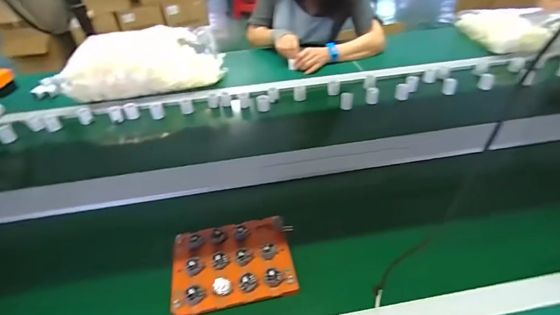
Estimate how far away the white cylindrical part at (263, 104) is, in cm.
94.3
